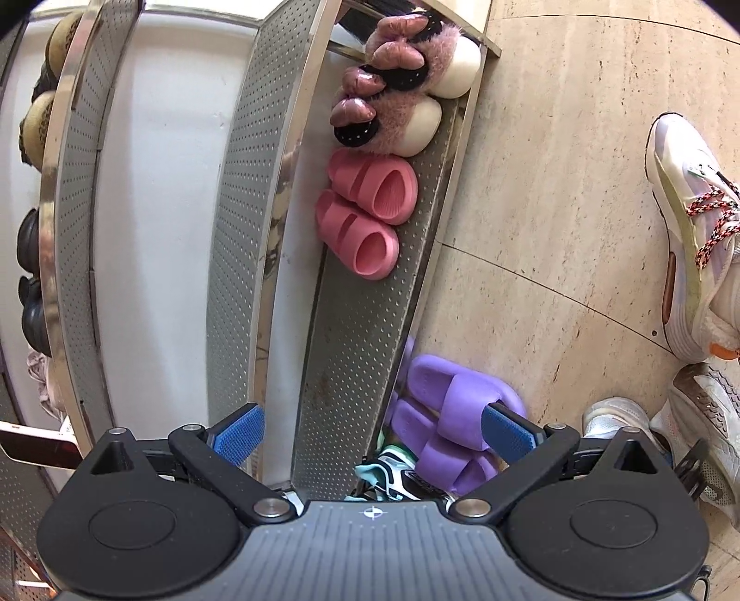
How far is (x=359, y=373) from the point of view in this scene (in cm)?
66.8

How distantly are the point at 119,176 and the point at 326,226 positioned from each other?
1.285ft

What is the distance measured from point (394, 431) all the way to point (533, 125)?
1.874 ft

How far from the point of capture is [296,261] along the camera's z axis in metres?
0.71

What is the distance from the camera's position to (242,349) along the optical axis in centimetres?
43.8

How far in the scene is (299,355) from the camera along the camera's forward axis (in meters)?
0.83

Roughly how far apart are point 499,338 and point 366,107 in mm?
378

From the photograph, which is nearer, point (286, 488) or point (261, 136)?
point (261, 136)

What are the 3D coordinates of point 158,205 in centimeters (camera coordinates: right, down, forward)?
(-39.0, -19.5, 50.3)

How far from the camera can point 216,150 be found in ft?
1.71

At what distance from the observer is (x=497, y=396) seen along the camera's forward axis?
45.5 centimetres

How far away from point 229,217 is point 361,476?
0.50m

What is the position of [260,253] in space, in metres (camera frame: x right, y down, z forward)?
(-0.136, -0.071, 0.372)

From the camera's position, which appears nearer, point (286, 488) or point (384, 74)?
point (384, 74)

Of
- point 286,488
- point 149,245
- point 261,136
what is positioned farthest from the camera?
point 286,488

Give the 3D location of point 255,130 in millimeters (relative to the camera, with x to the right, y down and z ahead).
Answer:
(-166, -246, 397)

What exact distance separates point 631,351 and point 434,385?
31.0cm

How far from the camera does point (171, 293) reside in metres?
0.58

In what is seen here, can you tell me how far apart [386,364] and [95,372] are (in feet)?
1.90

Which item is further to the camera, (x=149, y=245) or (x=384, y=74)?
(x=149, y=245)

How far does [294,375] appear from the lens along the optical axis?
846mm

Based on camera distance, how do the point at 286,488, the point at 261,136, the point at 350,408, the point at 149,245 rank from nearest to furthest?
1. the point at 261,136
2. the point at 149,245
3. the point at 350,408
4. the point at 286,488

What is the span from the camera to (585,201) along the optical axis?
367 millimetres
